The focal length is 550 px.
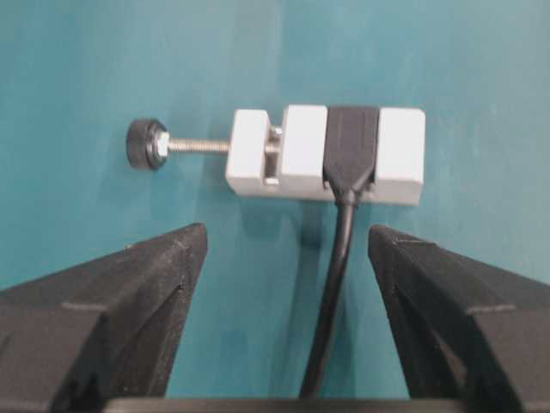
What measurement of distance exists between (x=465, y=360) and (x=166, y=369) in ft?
0.251

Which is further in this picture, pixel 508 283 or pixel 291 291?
pixel 291 291

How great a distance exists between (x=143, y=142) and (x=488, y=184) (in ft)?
0.416

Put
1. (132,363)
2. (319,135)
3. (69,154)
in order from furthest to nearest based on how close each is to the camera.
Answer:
1. (69,154)
2. (319,135)
3. (132,363)

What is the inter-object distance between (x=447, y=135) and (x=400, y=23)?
0.055 meters

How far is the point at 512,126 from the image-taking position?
0.201 meters

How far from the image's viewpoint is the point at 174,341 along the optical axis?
14.6 centimetres

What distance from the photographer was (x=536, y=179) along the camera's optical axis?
0.192 meters

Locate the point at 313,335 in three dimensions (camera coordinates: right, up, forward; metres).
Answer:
(0.016, -0.044, 0.186)

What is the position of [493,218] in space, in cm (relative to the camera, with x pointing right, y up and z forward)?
(7.9, -0.5, 18.9)

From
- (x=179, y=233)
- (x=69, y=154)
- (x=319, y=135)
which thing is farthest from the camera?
(x=69, y=154)

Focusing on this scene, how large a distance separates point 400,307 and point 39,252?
0.481ft

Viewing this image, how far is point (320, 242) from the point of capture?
0.649ft

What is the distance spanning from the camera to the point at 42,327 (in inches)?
3.59

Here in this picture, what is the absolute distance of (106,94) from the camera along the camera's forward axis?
0.240 metres

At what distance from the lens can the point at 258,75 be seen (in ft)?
0.753

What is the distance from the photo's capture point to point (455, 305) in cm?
9.9

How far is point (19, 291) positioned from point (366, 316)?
0.386ft

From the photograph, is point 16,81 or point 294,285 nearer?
point 294,285

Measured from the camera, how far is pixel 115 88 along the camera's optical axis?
0.788ft

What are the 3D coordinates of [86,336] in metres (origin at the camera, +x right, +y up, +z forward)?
(-0.030, -0.022, 0.091)

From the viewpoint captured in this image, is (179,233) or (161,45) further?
(161,45)

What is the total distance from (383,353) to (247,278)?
53 millimetres
